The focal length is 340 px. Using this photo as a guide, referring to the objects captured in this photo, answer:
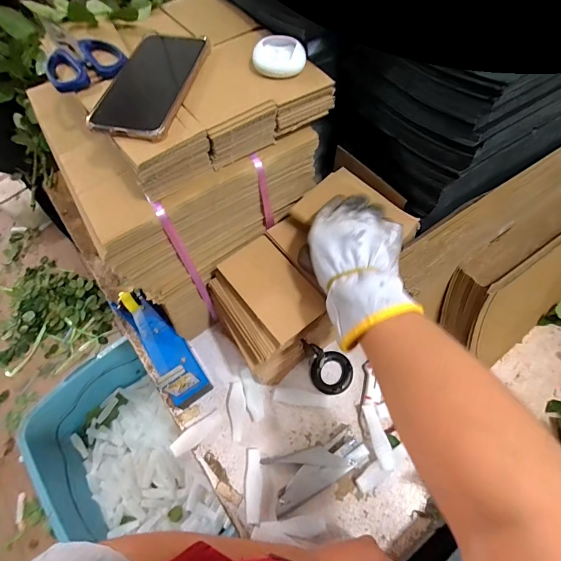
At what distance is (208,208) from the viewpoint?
39.2 cm

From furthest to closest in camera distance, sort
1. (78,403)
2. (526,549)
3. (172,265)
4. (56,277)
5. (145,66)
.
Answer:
(56,277) > (78,403) > (145,66) > (172,265) > (526,549)

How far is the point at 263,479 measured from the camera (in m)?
0.49

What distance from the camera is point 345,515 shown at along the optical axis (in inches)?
18.39

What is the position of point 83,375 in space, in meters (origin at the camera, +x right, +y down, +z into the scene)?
(-0.616, 0.296, 1.055)

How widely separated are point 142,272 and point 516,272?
0.45m

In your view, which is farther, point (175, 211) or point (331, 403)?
point (331, 403)

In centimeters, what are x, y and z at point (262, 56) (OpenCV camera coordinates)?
(-2.0, -24.6, 37.1)

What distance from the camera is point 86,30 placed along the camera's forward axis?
422 mm

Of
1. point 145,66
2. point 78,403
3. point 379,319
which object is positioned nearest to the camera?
point 379,319

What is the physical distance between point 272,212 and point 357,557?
0.41 metres

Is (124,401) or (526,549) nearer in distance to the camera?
(526,549)

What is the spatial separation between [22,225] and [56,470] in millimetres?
1634

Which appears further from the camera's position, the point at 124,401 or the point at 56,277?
the point at 56,277

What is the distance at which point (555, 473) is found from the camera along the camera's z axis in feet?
0.59

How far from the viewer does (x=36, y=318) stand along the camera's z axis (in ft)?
5.14

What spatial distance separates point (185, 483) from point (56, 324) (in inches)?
40.88

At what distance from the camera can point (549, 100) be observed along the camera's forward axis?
0.35 meters

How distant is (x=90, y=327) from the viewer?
152.6 centimetres

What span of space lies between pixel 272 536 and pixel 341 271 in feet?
1.23

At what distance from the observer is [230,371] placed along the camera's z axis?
564 mm

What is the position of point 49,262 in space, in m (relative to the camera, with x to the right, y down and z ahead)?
(-1.233, -0.095, 1.797)

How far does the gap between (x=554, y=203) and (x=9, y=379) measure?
1933 mm
